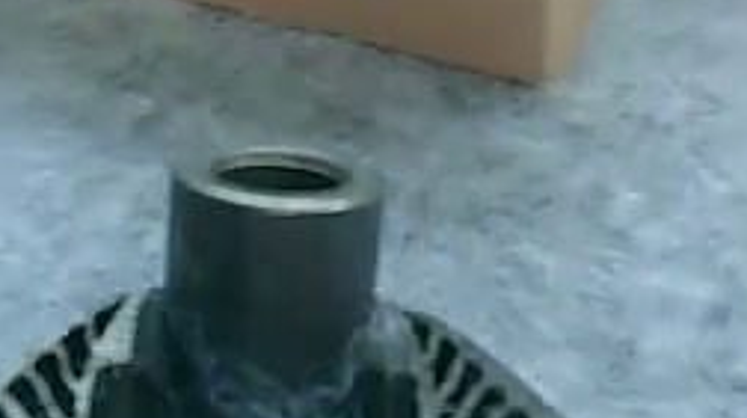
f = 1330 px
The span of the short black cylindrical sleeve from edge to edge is 0.017 meters.
